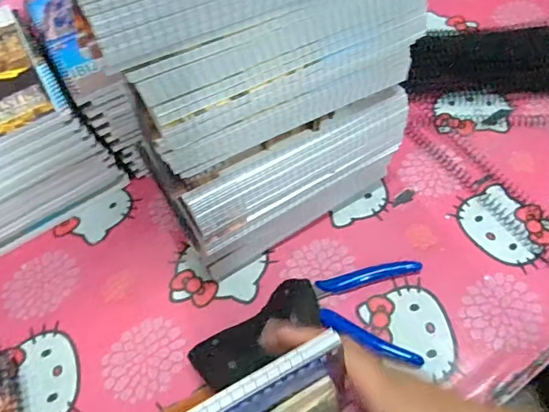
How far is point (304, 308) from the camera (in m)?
0.370
